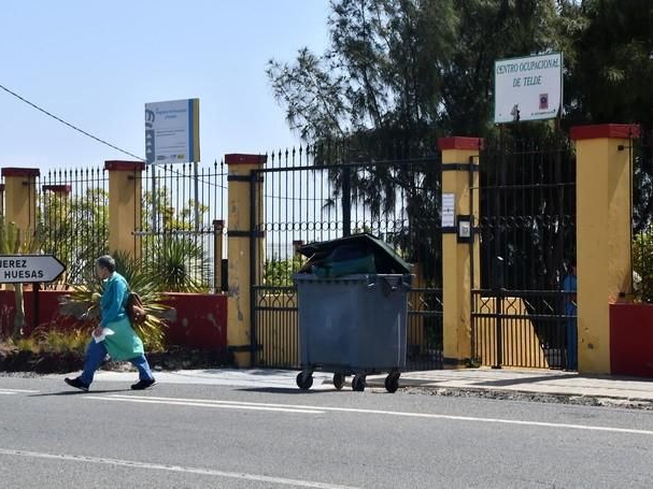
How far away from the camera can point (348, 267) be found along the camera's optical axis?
13.9 metres

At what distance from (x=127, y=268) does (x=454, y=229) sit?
4737 millimetres

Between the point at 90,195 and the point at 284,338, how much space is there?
12720 mm

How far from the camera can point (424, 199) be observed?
2089 cm

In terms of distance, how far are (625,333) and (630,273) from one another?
820mm

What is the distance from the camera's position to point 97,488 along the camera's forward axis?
316 inches

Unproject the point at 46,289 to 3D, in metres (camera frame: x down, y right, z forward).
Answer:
(0.70, -4.33, 19.62)

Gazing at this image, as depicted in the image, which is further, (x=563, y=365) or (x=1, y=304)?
(x=1, y=304)

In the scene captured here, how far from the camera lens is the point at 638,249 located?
49.0 feet

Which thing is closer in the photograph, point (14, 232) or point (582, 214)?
point (582, 214)

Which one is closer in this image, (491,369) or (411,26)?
(491,369)

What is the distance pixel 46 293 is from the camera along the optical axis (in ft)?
62.6

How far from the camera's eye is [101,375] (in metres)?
15.8

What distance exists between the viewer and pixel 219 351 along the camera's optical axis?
674 inches

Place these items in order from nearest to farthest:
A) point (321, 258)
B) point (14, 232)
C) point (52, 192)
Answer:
1. point (321, 258)
2. point (14, 232)
3. point (52, 192)

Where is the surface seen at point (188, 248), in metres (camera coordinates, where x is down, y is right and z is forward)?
(0.07, -2.11, 19.42)

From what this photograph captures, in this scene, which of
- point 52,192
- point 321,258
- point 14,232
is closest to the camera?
point 321,258

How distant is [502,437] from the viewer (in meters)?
9.88

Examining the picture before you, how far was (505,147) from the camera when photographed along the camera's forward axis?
1565cm

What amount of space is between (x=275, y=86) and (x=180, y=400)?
52.0ft

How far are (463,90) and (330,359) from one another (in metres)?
13.0

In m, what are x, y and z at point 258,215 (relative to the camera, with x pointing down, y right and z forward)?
(-0.39, -0.92, 17.26)

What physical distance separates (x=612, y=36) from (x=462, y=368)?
13400 mm
